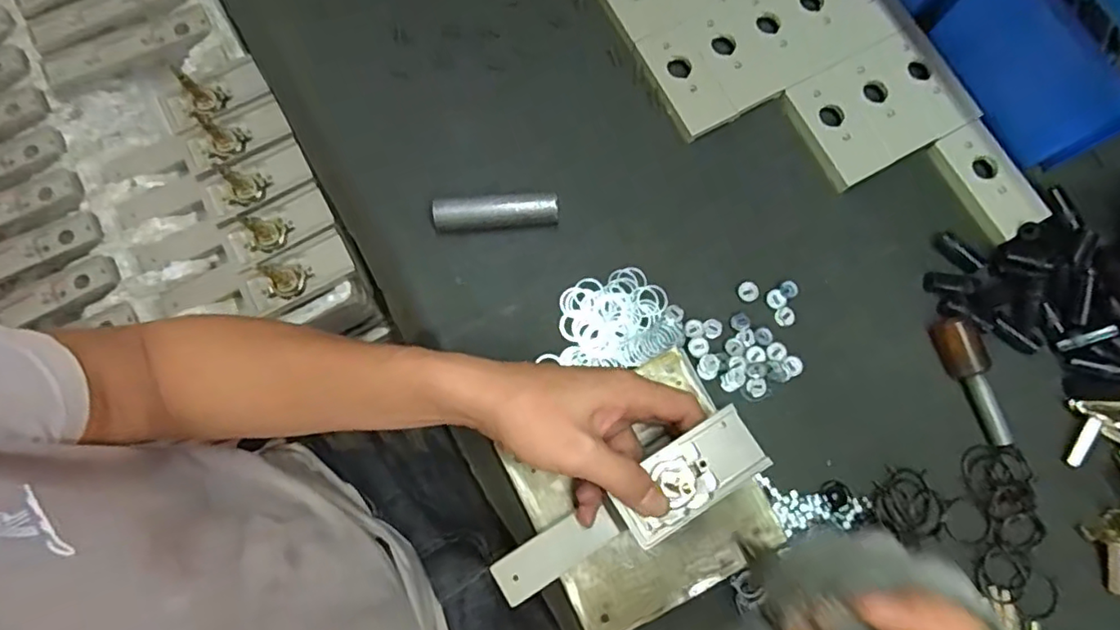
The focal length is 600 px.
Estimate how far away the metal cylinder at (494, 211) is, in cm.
45.7
